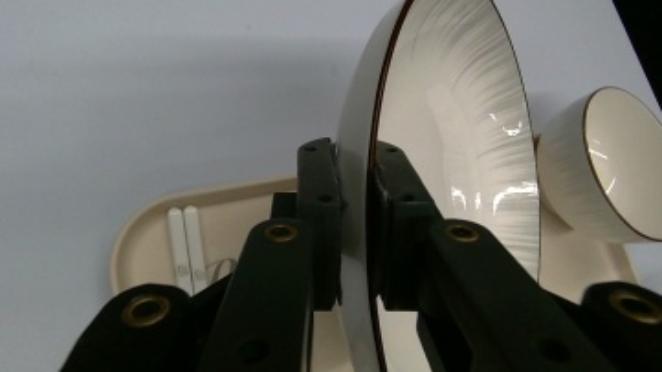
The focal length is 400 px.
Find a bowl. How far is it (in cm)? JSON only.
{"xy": [589, 173], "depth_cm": 25.9}
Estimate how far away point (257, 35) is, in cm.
25.3
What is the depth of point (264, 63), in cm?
25.1
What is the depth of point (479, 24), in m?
0.174
